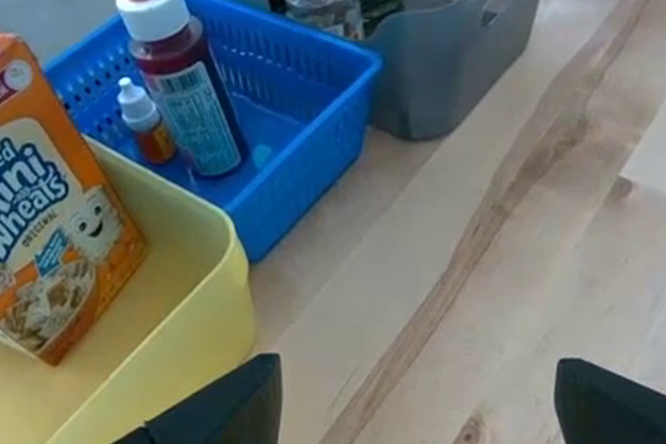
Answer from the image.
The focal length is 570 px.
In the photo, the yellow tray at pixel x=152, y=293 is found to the left of the gripper.
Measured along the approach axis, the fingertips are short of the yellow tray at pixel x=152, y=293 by 15.5 cm.
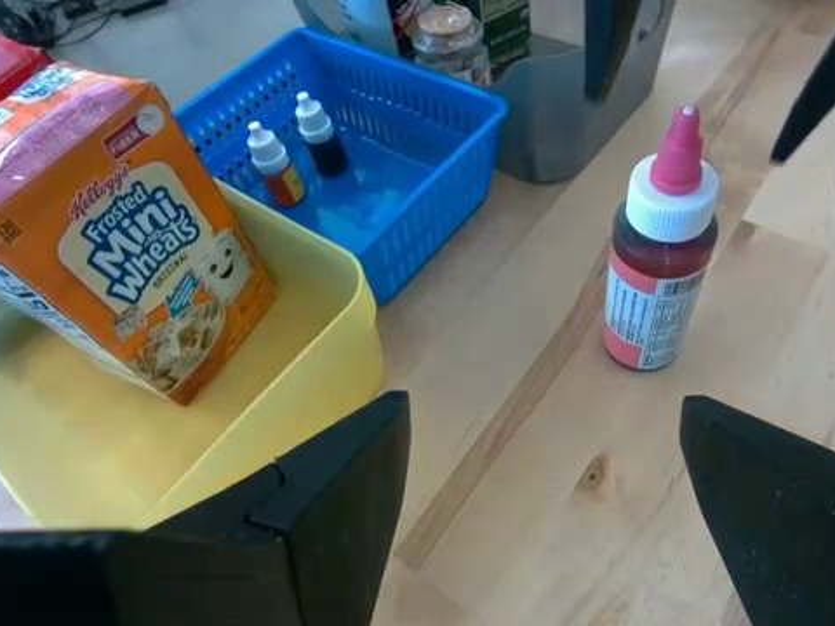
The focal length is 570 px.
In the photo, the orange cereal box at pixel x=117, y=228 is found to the left of the gripper.
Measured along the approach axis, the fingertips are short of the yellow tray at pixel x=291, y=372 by 7.3 cm.
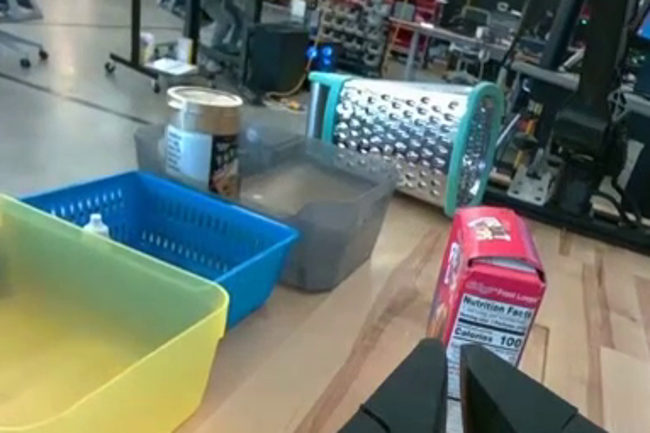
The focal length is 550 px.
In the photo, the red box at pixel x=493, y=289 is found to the right of the gripper.
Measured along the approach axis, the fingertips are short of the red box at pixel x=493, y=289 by 15.4 cm.
